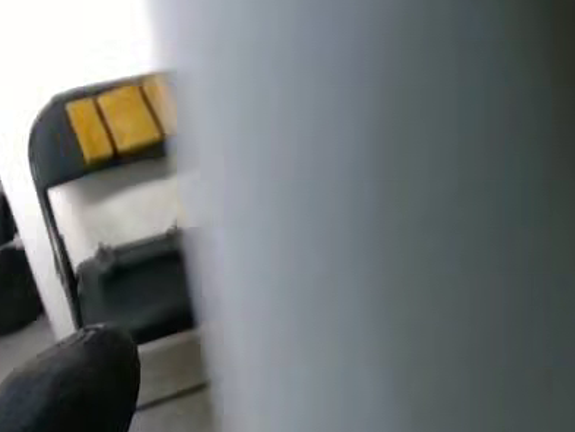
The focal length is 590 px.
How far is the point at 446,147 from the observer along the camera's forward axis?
0.050 meters

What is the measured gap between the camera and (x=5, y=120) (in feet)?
2.933

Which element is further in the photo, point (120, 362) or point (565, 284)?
point (120, 362)

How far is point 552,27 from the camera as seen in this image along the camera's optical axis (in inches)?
1.89

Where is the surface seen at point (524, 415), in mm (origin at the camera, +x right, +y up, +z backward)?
(20, -17, -49)

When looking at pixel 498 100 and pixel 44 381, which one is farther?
pixel 44 381

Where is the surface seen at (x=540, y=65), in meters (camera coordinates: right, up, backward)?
(0.020, 0.012, -0.049)

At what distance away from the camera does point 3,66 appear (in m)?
0.882

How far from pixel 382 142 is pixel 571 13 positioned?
0.017 metres

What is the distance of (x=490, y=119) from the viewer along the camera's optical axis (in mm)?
50

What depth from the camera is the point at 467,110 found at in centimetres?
5.0

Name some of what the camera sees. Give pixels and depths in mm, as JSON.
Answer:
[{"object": "leg", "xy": [430, 252], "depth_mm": 51}]

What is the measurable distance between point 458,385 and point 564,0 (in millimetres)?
31

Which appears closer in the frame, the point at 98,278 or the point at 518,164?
the point at 518,164

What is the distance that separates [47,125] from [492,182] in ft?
3.061

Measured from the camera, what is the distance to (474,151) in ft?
0.163

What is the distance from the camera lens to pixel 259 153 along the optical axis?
5.1cm
